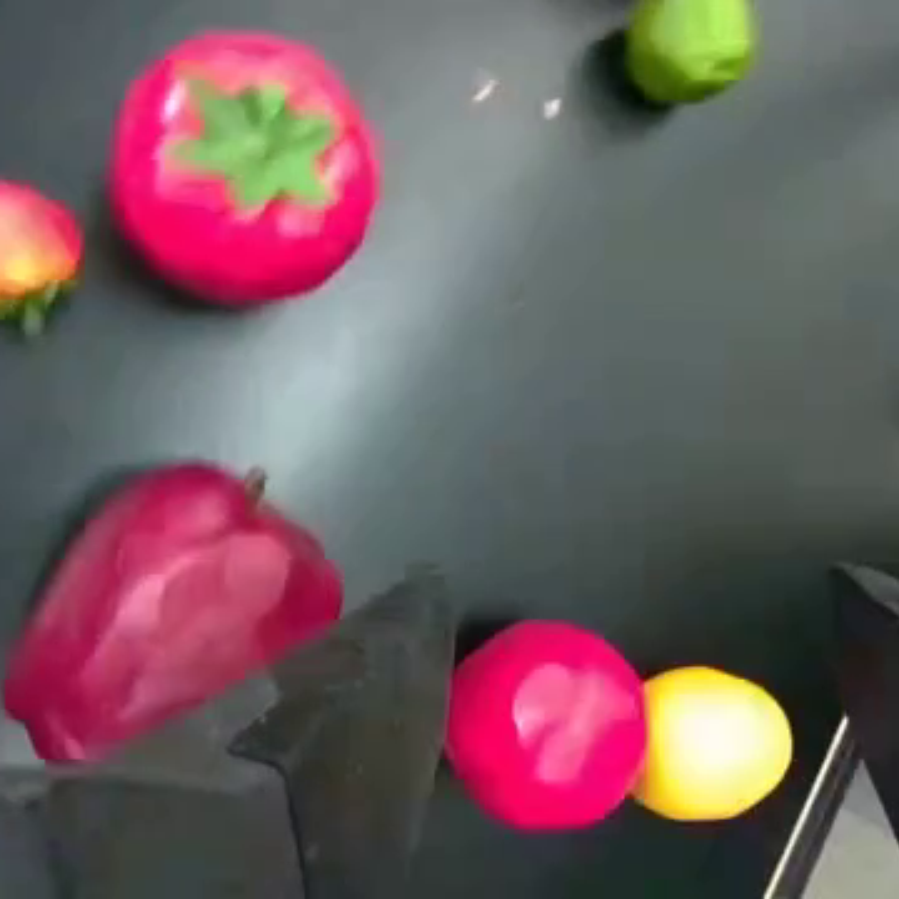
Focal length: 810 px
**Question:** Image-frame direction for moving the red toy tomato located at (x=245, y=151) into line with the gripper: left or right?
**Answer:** Right.

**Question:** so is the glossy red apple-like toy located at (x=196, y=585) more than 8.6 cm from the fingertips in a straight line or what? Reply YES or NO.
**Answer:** YES.

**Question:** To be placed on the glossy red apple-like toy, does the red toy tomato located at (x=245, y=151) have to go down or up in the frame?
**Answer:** Down.

